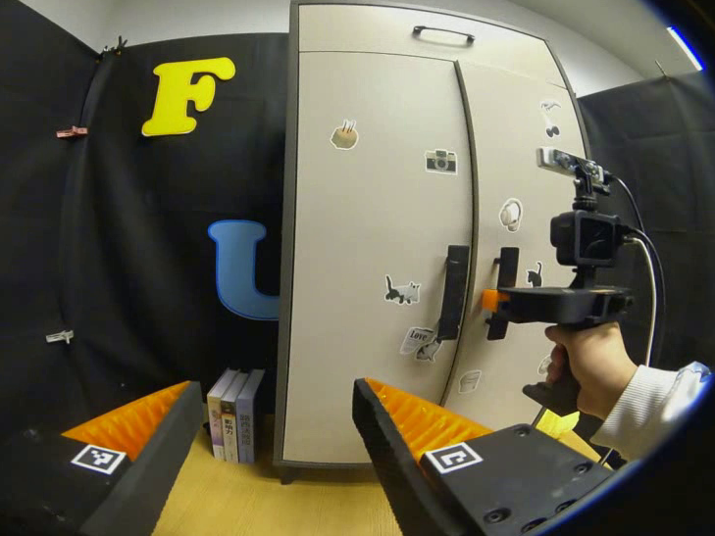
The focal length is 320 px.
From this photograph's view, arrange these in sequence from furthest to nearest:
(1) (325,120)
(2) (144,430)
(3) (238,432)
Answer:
1. (3) (238,432)
2. (1) (325,120)
3. (2) (144,430)

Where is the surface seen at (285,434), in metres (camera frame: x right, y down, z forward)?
(-0.105, 0.337, 0.479)

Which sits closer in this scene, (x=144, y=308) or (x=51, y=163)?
(x=51, y=163)

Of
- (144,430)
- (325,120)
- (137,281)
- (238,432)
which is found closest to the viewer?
(144,430)

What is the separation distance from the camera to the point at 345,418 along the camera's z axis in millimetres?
483

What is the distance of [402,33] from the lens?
38.7cm

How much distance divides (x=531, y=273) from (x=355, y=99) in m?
0.398

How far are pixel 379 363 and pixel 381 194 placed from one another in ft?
0.913

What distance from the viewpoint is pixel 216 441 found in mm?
577

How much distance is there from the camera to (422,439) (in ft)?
0.314

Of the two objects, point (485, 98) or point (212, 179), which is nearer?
point (485, 98)

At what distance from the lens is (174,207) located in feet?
2.447

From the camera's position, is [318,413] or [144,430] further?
[318,413]

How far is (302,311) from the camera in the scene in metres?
0.438

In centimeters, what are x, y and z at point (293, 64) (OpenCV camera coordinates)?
(-7.8, -34.7, 37.9)

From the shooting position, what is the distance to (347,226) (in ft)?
1.394

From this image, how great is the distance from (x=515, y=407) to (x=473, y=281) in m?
0.315

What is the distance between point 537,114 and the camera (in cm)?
41.9

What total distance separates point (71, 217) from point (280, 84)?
0.744 metres

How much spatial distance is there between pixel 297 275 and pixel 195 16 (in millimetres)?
1124

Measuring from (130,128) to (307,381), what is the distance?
886 mm

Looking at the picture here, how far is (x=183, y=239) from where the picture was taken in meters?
0.771

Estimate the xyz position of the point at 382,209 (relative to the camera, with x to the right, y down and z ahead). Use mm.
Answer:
(35, -89, 426)
